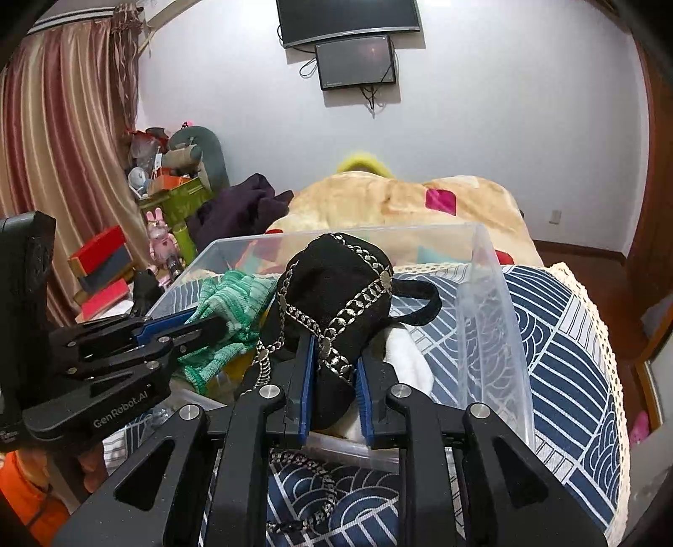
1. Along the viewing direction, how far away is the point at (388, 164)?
136 centimetres
